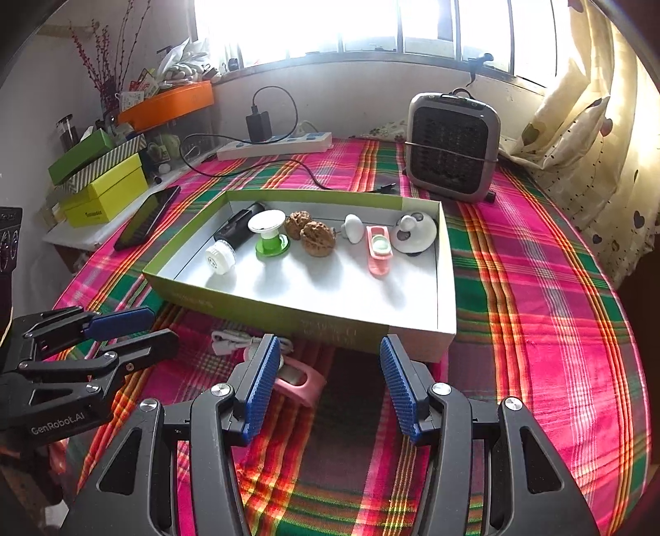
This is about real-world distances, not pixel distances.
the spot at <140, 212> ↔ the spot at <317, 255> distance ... 34 centimeters
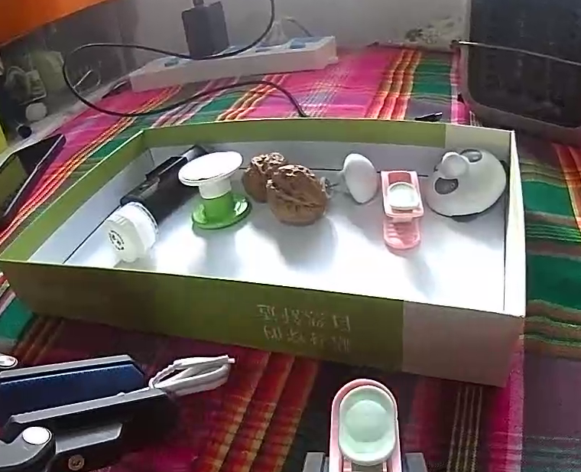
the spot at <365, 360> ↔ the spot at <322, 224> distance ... 10 centimeters
